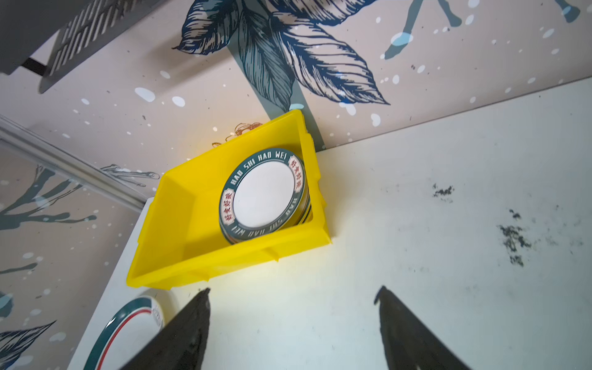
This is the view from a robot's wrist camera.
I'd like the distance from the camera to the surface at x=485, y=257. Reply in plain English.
The surface at x=485, y=257 lies at roughly 0.257 m from the camera.
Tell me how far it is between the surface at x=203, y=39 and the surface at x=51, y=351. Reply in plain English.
Measured point to point, the surface at x=203, y=39 and the surface at x=51, y=351 are 0.720 m apart.
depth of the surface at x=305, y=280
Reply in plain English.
Measured from the camera, the surface at x=305, y=280 is 0.331 m away.
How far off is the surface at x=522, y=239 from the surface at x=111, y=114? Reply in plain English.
Between the surface at x=111, y=114 and the surface at x=522, y=239, the distance is 0.723 m.
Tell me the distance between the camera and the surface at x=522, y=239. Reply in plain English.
The camera is separated from the surface at x=522, y=239 by 0.252 m.
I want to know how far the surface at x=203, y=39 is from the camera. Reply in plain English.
The distance from the camera to the surface at x=203, y=39 is 0.325 m.
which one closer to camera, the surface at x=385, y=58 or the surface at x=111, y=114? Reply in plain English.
Between the surface at x=111, y=114 and the surface at x=385, y=58, the nearer to the camera turns out to be the surface at x=385, y=58.
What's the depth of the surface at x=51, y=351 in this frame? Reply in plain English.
As far as I can tell, the surface at x=51, y=351 is 0.472 m from the camera.
